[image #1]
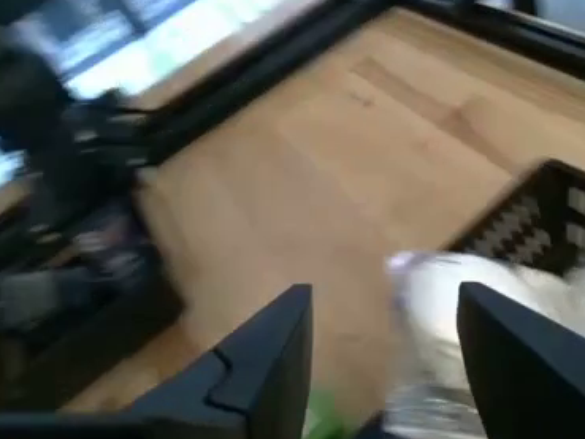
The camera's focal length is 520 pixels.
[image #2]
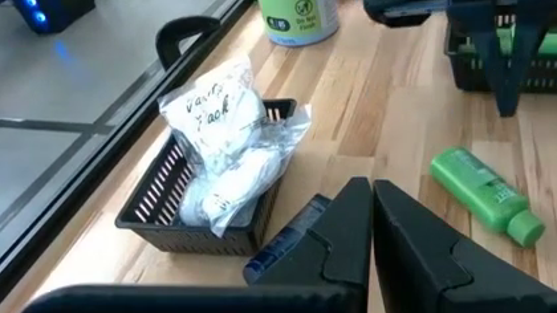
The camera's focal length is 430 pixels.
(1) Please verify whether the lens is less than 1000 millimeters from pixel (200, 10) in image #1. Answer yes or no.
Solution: No.
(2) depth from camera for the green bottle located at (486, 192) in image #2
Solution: 316 millimeters.
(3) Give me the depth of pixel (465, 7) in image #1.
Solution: 434 millimeters.
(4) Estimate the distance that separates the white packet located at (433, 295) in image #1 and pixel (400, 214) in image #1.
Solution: 144 millimeters.
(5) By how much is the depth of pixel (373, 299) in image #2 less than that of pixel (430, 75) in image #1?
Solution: 121 millimeters.
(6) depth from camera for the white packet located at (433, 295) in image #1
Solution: 203 millimeters.
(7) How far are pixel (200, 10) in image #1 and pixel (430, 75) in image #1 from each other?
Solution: 3047 millimeters.
